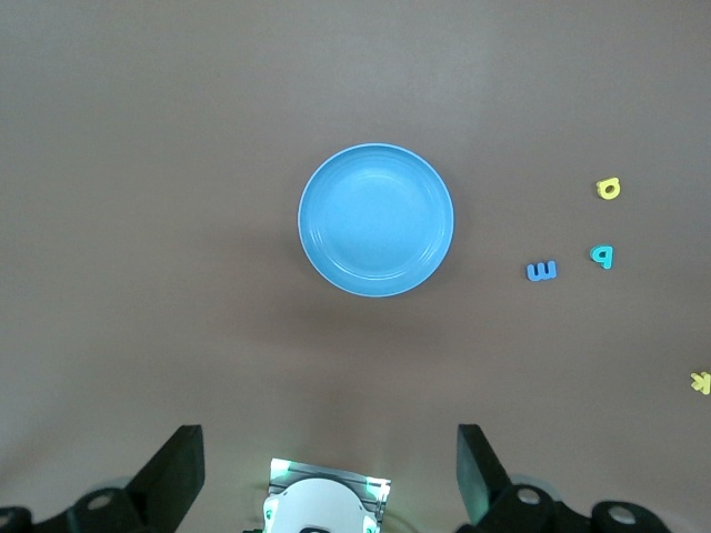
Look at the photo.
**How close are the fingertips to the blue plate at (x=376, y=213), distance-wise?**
about 425 millimetres

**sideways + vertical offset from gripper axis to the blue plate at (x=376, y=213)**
32 millimetres to the right, then 102 millimetres up

